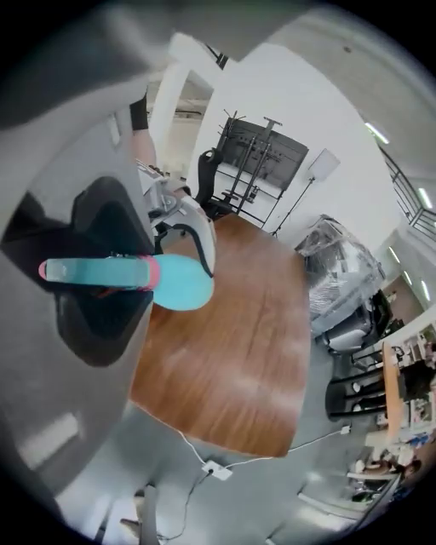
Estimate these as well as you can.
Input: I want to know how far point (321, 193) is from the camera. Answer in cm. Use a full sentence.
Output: The photo places point (321, 193) at a depth of 134.4 cm.
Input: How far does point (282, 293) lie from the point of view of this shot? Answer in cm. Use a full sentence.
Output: Point (282, 293) has a depth from the camera of 46.8 cm.
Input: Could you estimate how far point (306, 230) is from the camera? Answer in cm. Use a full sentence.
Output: In this image, the depth of point (306, 230) is roughly 165.3 cm.
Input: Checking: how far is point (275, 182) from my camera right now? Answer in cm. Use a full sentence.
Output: Point (275, 182) appears at a camera distance of 144.6 cm.
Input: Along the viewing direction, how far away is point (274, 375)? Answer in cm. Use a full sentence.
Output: The depth of point (274, 375) is 26.4 cm.
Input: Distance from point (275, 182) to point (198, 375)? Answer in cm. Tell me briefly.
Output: Straight-line distance, point (198, 375) to point (275, 182): 208.7 cm.
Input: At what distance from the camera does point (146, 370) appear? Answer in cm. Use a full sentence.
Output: The range from the camera to point (146, 370) is 19.9 cm.
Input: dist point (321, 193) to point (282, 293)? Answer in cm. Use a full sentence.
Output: The vector from point (321, 193) to point (282, 293) has a length of 194.8 cm.
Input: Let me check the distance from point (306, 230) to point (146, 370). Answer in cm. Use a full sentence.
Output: As the crow flies, point (306, 230) to point (146, 370) is 226.6 cm.
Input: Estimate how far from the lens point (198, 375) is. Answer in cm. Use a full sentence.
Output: Point (198, 375) sits 22.6 cm from the camera.
